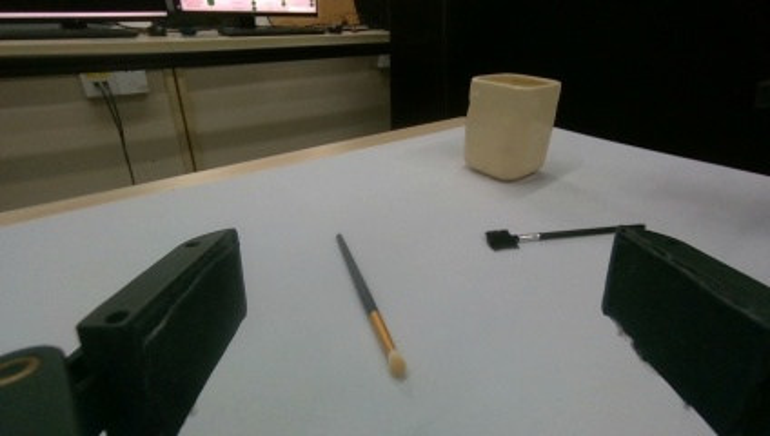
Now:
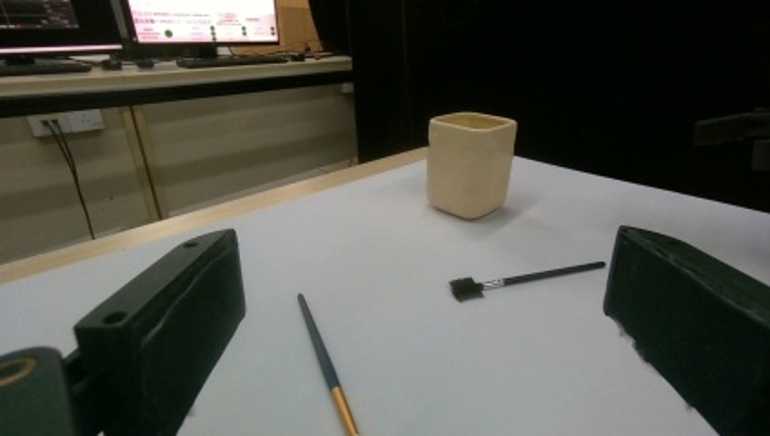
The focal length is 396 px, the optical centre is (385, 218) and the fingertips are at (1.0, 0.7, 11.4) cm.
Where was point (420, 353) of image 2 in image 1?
[454, 291]
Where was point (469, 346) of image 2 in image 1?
[503, 289]
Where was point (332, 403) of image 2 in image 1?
[370, 325]
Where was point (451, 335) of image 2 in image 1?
[485, 278]
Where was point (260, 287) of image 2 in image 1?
[300, 229]
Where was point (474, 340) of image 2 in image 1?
[508, 284]
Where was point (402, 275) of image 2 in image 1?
[437, 224]
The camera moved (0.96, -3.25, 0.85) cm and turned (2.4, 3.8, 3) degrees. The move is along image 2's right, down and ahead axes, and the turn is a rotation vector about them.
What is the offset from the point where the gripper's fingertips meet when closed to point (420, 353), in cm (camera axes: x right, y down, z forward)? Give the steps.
Same point in image 1: (454, 291)
Lens distortion: small
Corrected for the turn = (454, 291) rotated by (-2.4, -3.8, -3) degrees = (432, 304)
Parallax in y = 304 − 353 = -49 px
Pixels from centre = 304 − 218 = 86 px
Depth = (focal length × move down − pixels from centre × move ahead) / parallax = (396 × (-3.25) − 86 × 0.85) / (-49) = (-1287 − 73.1) / (-49) = -1360.1 / (-49) = 27.8 cm
Right of the camera = (x − centre x) × depth / focal length = (420 − 385) × 27.8 / 396 = 2.5 cm
Down from the camera = (y − centre y) × depth / focal length = (353 − 218) × 27.8 / 396 = 9.5 cm
Offset = (right, down, depth) − fingertips = (2.5, 9.5, 27.8) − (1.0, 0.7, 11.4) = (1.5, 8.8, 16.4) cm
Is that point where the fingertips would close? no
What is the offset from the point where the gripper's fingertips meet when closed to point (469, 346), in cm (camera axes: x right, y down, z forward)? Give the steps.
Same point in image 1: (503, 289)
Lens distortion: small
Corrected for the turn = (503, 289) rotated by (-2.4, -3.8, -3) degrees = (480, 299)
Parallax in y = 299 − 346 = -47 px
Pixels from centre = 299 − 218 = 81 px
Depth = (focal length × move down − pixels from centre × move ahead) / parallax = (396 × (-3.25) − 81 × 0.85) / (-47) = (-1287 − 68.85) / (-47) = -1355.85 / (-47) = 28.8 cm
Right of the camera = (x − centre x) × depth / focal length = (469 − 385) × 28.8 / 396 = 6.1 cm
Down from the camera = (y − centre y) × depth / focal length = (346 − 218) × 28.8 / 396 = 9.3 cm
Offset = (right, down, depth) − fingertips = (6.1, 9.3, 28.8) − (1.0, 0.7, 11.4) = (5.1, 8.6, 17.4) cm
Is that point where the fingertips would close? no
